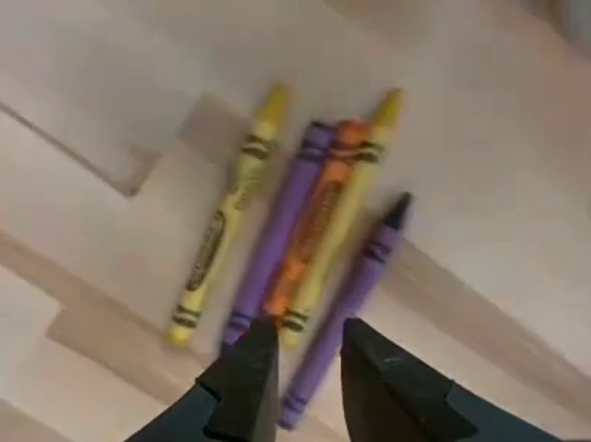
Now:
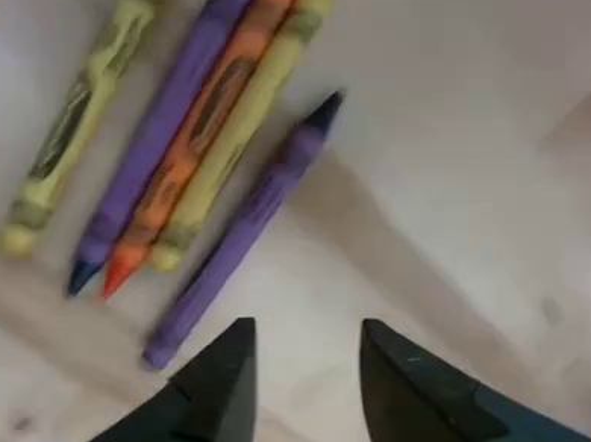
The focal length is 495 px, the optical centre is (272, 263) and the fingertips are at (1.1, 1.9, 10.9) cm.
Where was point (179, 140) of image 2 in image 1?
[290, 247]
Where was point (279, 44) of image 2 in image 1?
[357, 168]
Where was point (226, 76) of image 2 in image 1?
[321, 197]
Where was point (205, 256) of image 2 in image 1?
[317, 334]
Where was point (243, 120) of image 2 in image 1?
[336, 226]
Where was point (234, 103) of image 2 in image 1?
[329, 216]
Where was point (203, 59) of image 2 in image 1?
[303, 188]
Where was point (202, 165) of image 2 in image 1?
[309, 264]
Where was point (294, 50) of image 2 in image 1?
[370, 171]
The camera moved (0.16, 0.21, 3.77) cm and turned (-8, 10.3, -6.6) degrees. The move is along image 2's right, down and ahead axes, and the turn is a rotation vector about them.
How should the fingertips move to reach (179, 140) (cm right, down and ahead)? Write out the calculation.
In image 1: (290, 247)
Lens distortion: small
Corrected for the turn = (290, 247) rotated by (8, -10.3, 6.6) degrees = (206, 174)
Shift in y = 174 − 140 = 34 px
Pixels from centre = 174 − 263 = -89 px
Depth = (focal length × move down − pixels from centre × move ahead) ÷ shift = (495 × 0.21 − (-89) × 3.77) ÷ 34 = (103.95 − (-335.53)) ÷ 34 = 439.48 ÷ 34 = 12.9 cm
Right of the camera = (x − centre x) × depth ÷ focal length = (179 − 272) × 12.9 ÷ 495 = -2.4 cm
Down from the camera = (y − centre y) × depth ÷ focal length = (140 − 263) × 12.9 ÷ 495 = -3.2 cm
Offset = (right, down, depth) − fingertips = (-2.4, -3.2, 12.9) − (1.1, 1.9, 10.9) = (-3.5, -5.1, 2.0) cm
Between the fingers? no
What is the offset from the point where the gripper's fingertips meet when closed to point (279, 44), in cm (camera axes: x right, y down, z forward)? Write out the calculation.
In image 1: (357, 168)
Lens distortion: small
Corrected for the turn = (357, 168) rotated by (8, -10.3, 6.6) degrees = (283, 102)
Shift in y = 102 − 44 = 58 px
Pixels from centre = 102 − 263 = -161 px
Depth = (focal length × move down − pixels from centre × move ahead) ÷ shift = (495 × 0.21 − (-161) × 3.77) ÷ 58 = (103.95 − (-606.97)) ÷ 58 = 710.92 ÷ 58 = 12.3 cm
Right of the camera = (x − centre x) × depth ÷ focal length = (279 − 272) × 12.3 ÷ 495 = 0.2 cm
Down from the camera = (y − centre y) × depth ÷ focal length = (44 − 263) × 12.3 ÷ 495 = -5.4 cm
Offset = (right, down, depth) − fingertips = (0.2, -5.4, 12.3) − (1.1, 1.9, 10.9) = (-0.9, -7.3, 1.4) cm
Between the fingers? no
